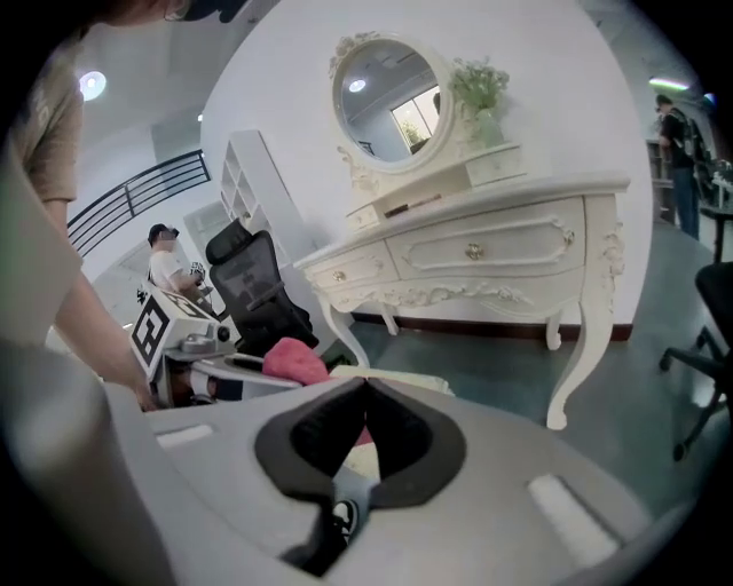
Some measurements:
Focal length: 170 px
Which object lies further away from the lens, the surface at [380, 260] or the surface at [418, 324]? Ranking the surface at [380, 260] and the surface at [418, 324] by depth, the farther comes out as the surface at [418, 324].
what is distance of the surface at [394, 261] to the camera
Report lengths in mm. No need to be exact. The camera sees the surface at [394, 261] at a depth of 442 mm.
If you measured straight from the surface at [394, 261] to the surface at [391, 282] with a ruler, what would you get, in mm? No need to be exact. The direct distance between the surface at [394, 261] and the surface at [391, 282] works out to 69 mm.
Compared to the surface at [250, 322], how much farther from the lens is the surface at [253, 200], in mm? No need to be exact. In this image, the surface at [253, 200] is behind the surface at [250, 322] by roughly 294 mm.
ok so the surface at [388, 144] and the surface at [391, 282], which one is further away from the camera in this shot Given the surface at [388, 144] and the surface at [391, 282], the farther one from the lens is the surface at [388, 144].
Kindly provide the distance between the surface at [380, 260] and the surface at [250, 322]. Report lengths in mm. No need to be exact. In the real scene, the surface at [380, 260] and the surface at [250, 322] are separated by 930 mm, point to point.
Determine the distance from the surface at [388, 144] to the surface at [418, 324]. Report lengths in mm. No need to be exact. The distance of the surface at [388, 144] from the surface at [418, 324] is about 1045 mm.
